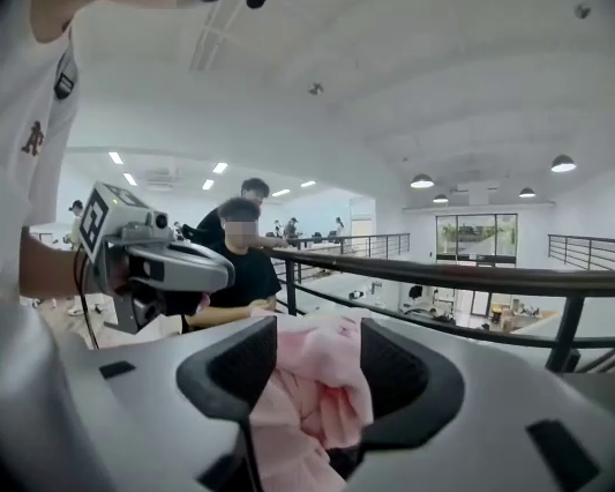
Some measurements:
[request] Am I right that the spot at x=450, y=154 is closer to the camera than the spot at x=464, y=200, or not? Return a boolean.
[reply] True
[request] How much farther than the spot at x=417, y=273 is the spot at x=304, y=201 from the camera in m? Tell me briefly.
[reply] by 5.33 metres
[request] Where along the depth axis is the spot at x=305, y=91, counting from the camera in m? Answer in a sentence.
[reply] It's about 2.35 metres away.
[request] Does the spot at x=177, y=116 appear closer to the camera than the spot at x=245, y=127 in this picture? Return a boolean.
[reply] True
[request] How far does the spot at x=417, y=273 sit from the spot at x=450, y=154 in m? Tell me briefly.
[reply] Estimated: 4.75 metres.
